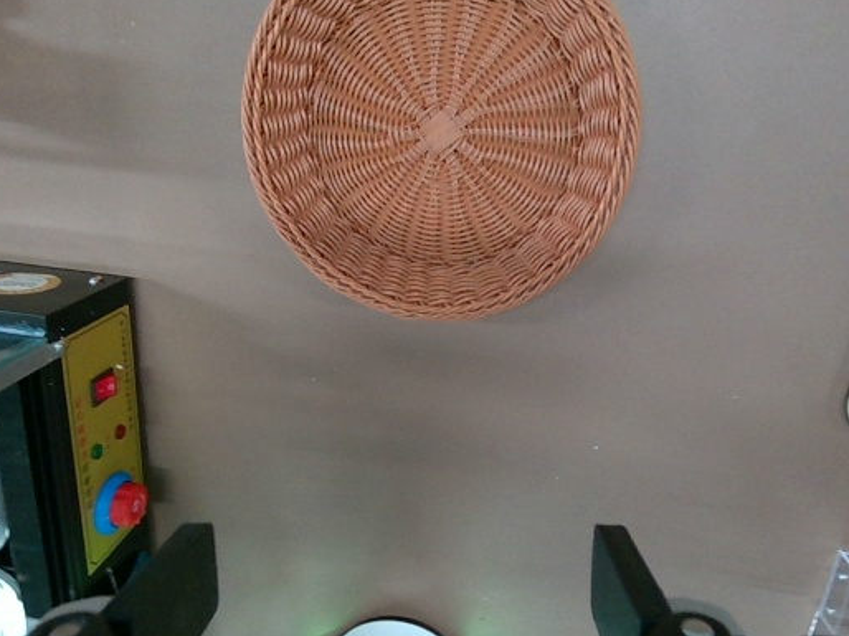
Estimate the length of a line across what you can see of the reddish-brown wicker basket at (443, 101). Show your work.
Real span ≈ 29.0 cm
Edge pixels: (243, 121), (638, 121)
Span in the image = 638 - 243 = 395 px
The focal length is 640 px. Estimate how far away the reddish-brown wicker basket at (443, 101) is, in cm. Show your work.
Distance = focal length × real span / span in the image = 640 × 29.0 / 395 = 47.0 cm
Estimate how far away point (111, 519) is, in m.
0.577
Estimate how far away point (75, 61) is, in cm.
52.8
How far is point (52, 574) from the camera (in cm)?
54.8
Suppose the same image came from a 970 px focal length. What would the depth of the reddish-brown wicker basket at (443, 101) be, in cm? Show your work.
Distance = focal length × real span / span in the image = 970 × 29.0 / 395 = 71.2 cm
